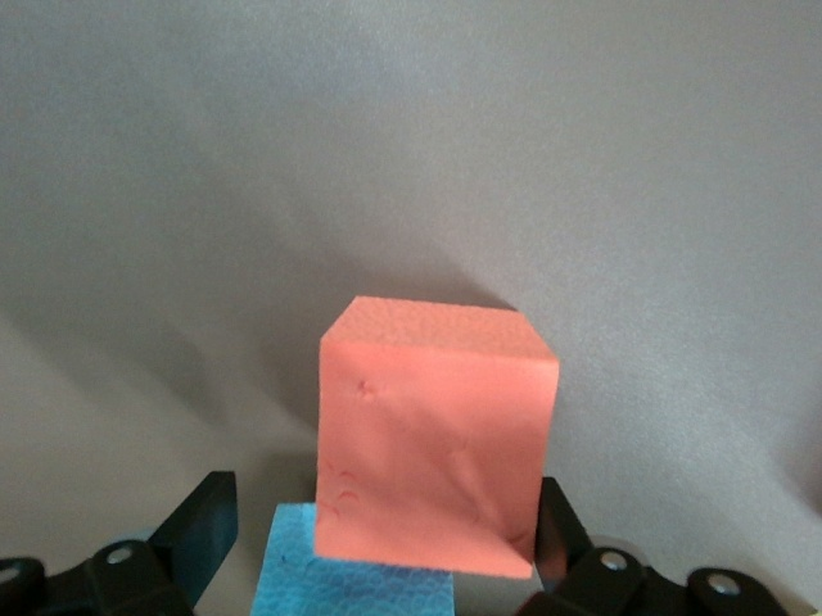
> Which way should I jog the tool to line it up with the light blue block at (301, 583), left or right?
Left
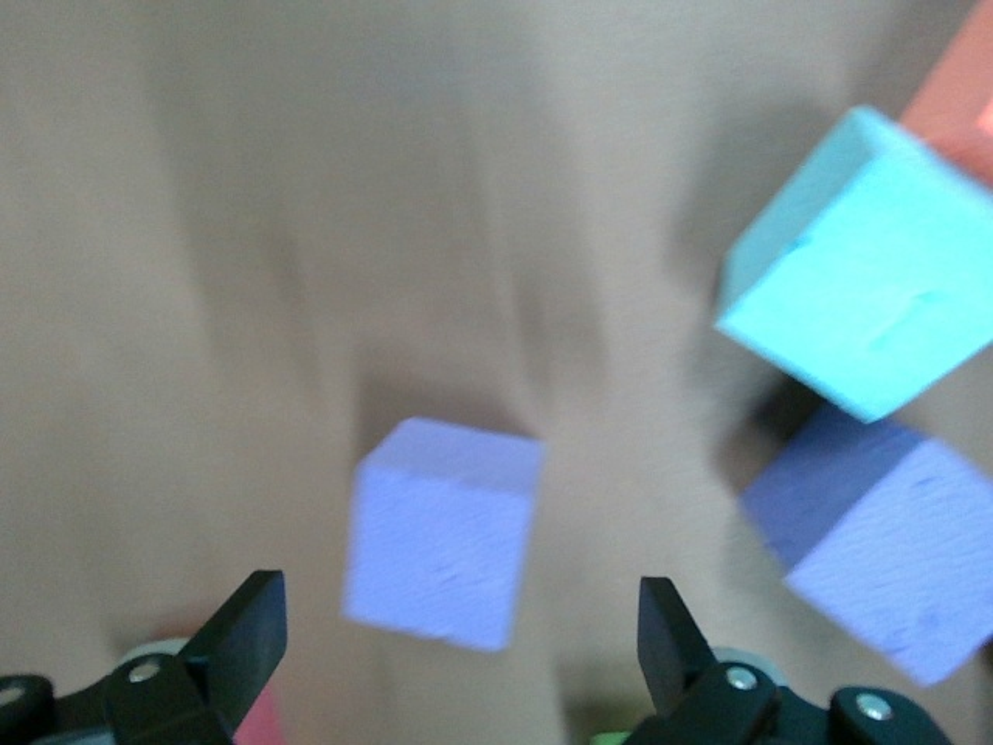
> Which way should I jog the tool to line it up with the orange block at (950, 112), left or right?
Right
